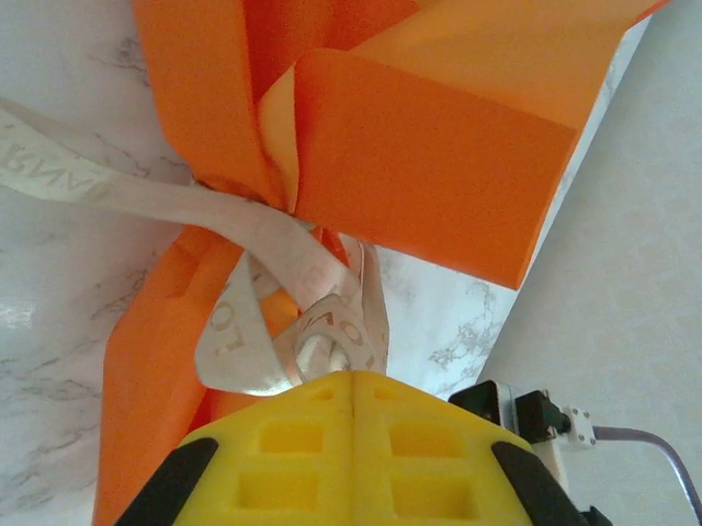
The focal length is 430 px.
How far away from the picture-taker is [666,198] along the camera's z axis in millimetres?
549

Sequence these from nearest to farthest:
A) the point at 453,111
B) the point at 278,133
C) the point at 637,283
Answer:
1. the point at 453,111
2. the point at 278,133
3. the point at 637,283

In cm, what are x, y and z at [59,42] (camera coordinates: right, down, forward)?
(-10.4, -7.8, 15.2)

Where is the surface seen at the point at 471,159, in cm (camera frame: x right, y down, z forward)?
(3.3, -2.8, 11.7)

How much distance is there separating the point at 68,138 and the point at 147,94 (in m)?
0.04

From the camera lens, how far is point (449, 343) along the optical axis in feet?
1.65

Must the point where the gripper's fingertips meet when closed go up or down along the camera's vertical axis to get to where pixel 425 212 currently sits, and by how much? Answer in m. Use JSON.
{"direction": "up", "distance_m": 0.045}

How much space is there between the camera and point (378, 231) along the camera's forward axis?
0.472 feet

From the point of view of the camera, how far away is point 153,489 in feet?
0.18

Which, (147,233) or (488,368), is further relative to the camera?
(488,368)

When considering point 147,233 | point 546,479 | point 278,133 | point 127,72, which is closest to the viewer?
point 546,479

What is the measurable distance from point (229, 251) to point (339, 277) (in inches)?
1.63

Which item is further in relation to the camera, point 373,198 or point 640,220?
point 640,220

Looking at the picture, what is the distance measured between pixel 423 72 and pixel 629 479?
0.64 meters

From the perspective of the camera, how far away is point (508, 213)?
11.7 centimetres

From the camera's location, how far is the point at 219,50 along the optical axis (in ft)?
0.41

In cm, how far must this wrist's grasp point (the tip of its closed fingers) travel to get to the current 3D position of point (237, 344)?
5.3

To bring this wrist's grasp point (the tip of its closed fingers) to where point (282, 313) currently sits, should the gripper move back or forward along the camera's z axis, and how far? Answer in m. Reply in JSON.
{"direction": "forward", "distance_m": 0.047}

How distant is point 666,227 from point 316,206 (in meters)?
0.57

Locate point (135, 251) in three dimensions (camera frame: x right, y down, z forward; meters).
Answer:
(-0.101, -0.005, 0.201)

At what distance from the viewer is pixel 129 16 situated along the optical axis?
0.536 ft

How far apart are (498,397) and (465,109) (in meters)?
0.17

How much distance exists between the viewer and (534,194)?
11.1 centimetres

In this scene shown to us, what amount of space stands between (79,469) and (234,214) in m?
0.18

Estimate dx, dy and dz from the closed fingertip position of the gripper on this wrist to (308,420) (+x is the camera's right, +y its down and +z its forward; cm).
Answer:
(-0.8, -0.3, -2.4)

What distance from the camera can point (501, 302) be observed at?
573mm

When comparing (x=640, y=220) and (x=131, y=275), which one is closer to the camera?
(x=131, y=275)
